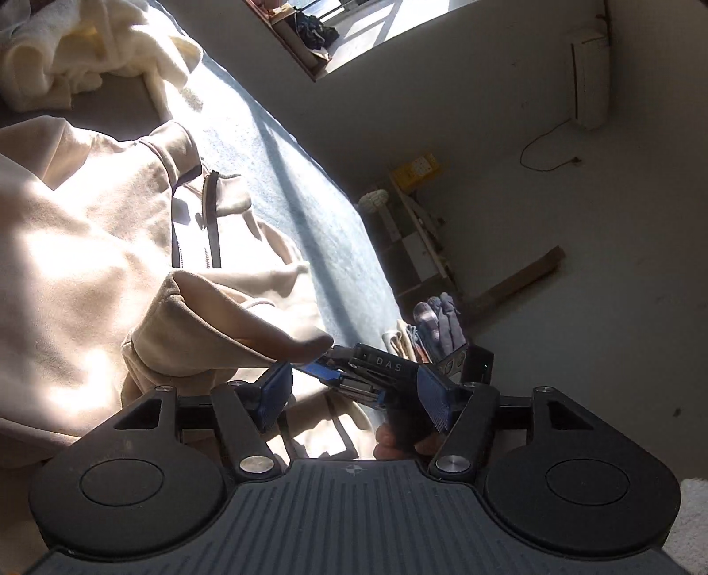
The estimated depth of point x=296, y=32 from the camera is 50 inches.
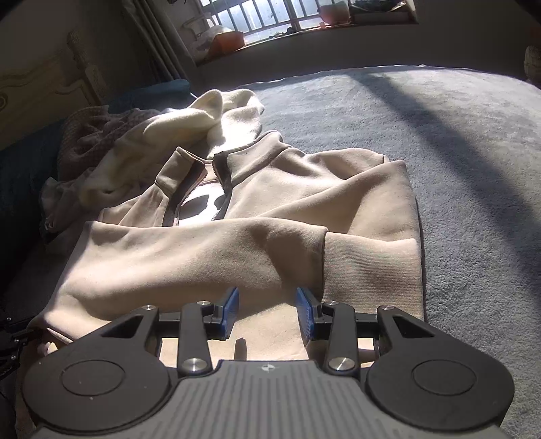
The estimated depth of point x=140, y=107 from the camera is 29 inches.
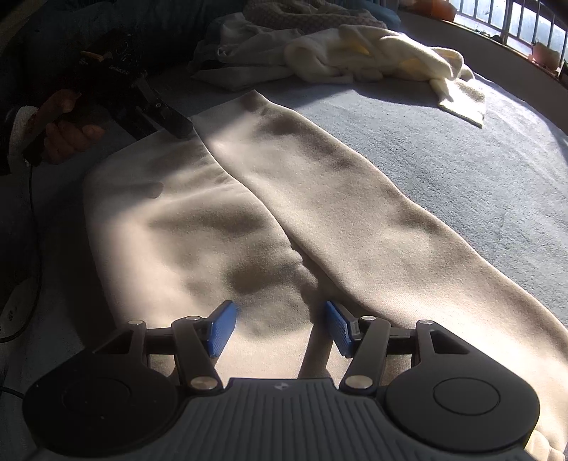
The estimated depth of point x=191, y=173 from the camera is 9 inches.
